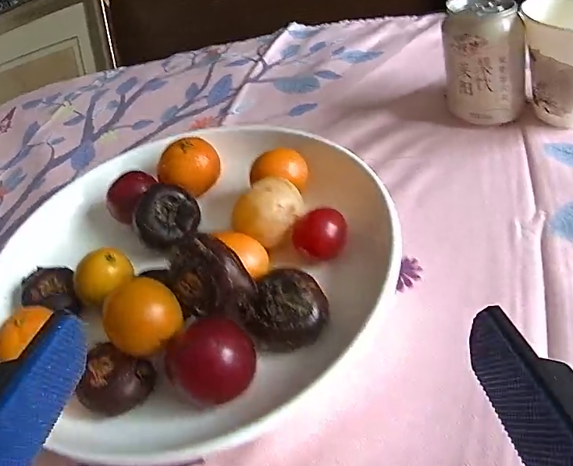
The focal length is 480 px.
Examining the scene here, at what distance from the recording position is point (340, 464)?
0.626ft

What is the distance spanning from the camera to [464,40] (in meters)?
0.303

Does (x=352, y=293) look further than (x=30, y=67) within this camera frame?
No

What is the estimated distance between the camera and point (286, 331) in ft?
0.722

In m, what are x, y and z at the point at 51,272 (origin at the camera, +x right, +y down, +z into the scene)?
(-0.146, 0.028, 0.276)

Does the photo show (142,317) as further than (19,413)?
Yes

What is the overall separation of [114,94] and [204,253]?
1.293 feet

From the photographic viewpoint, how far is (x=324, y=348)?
0.725 feet

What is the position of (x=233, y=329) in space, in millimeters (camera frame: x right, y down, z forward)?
(-23, 43, 210)

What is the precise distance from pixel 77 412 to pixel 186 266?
0.323ft

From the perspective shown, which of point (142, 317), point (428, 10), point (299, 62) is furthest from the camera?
point (428, 10)

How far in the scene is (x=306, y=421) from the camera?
0.210 m

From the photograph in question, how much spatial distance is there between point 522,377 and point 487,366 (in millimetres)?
18

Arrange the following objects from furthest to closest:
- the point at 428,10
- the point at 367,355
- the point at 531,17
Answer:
the point at 428,10 → the point at 531,17 → the point at 367,355

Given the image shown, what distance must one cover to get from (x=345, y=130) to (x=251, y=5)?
0.828 metres

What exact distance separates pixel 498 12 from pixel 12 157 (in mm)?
518

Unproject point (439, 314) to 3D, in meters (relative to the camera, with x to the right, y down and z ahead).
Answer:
(0.077, 0.043, 0.235)

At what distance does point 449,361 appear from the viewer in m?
0.214

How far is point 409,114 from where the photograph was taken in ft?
1.235

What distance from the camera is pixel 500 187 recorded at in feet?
0.945

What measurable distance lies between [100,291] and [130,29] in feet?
3.477

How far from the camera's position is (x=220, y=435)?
195mm

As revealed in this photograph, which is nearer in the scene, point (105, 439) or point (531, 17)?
point (105, 439)
